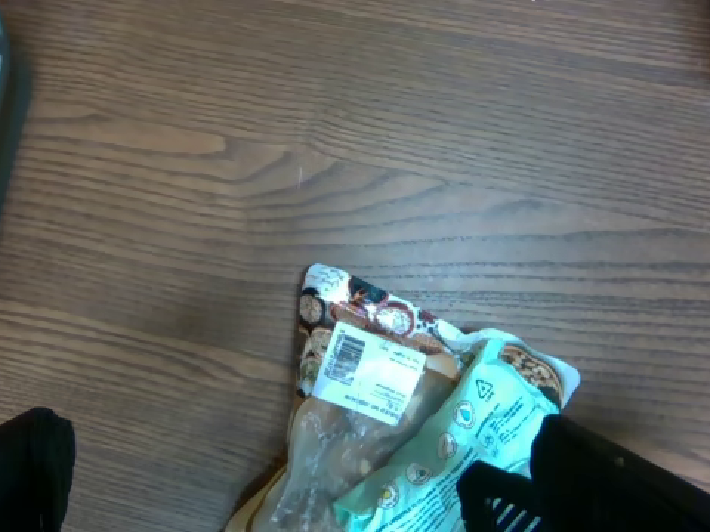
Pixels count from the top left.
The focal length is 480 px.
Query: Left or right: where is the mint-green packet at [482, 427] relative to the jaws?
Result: Confirmed: right.
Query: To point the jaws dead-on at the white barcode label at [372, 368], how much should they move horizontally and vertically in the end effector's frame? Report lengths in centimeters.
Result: The gripper should go 3.8 cm to the right and 7.9 cm down.
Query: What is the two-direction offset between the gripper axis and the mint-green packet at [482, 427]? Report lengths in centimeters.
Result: To center the mint-green packet at [482, 427] on the tool axis, the gripper moves 8.9 cm to the right and 9.7 cm down.
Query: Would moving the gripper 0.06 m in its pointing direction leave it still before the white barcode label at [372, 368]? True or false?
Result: true
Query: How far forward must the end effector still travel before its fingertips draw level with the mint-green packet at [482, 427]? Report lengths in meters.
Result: Approx. 0.100 m.
